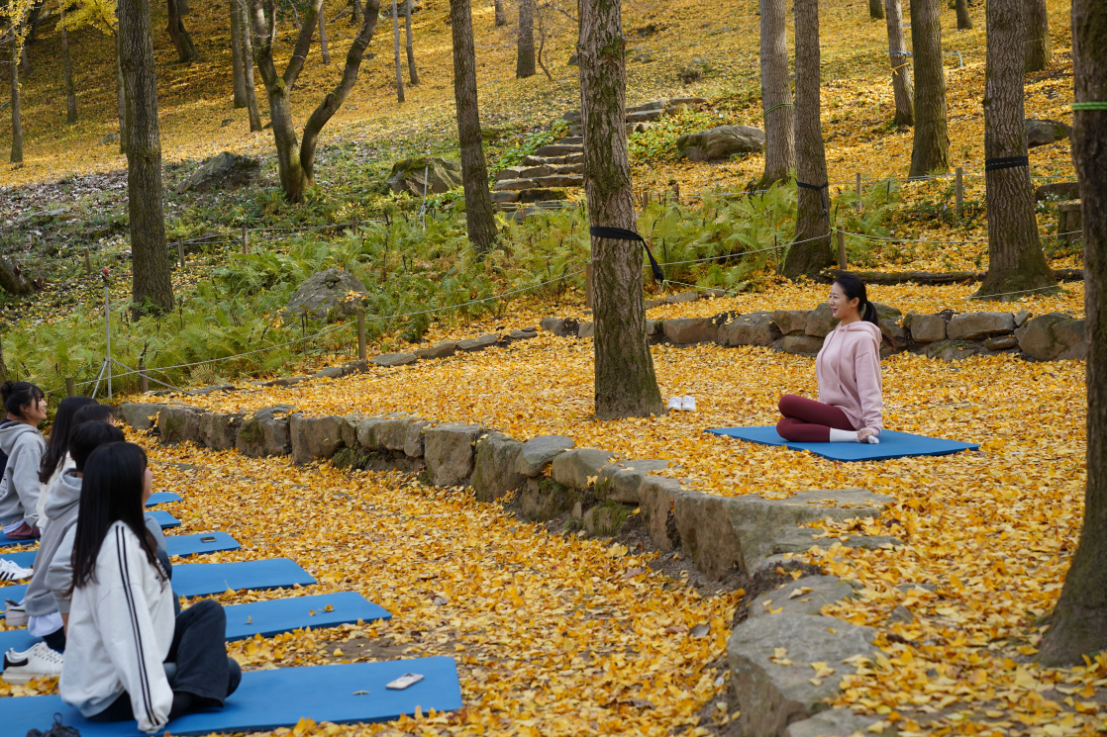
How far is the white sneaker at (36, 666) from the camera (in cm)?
415.6
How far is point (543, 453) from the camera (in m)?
6.195
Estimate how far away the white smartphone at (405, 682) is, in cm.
374.8
